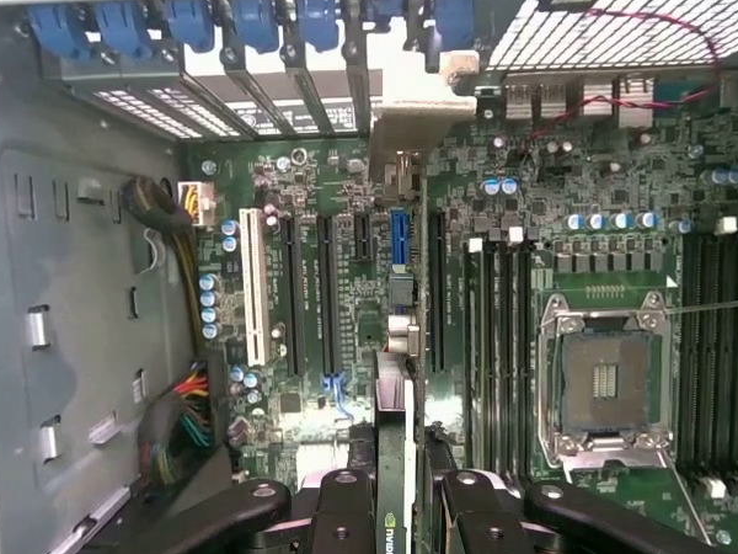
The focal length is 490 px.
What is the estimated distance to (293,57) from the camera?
0.161 metres

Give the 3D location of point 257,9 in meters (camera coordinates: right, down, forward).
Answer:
(-0.033, -0.080, 0.145)

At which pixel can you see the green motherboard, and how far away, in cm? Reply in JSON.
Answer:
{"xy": [562, 172], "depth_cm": 25.8}

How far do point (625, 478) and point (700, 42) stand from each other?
0.232m

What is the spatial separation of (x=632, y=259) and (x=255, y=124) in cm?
21.2

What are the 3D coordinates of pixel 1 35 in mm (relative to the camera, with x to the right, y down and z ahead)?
(-111, -73, 149)

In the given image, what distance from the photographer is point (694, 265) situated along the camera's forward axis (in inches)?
10.55

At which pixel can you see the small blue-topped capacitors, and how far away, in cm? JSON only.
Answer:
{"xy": [208, 314], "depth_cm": 27.0}

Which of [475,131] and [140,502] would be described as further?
[475,131]

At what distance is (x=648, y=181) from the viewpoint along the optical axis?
0.878 ft

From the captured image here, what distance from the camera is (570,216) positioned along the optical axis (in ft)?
0.860

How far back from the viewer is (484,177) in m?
0.270

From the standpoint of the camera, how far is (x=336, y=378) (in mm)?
275

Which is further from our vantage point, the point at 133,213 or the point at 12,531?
the point at 133,213

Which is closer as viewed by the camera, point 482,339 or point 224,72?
point 224,72

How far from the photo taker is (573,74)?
23.2cm

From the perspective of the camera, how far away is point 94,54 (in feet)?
0.527

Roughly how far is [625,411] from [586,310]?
0.210ft

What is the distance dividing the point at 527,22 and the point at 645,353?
0.637 feet
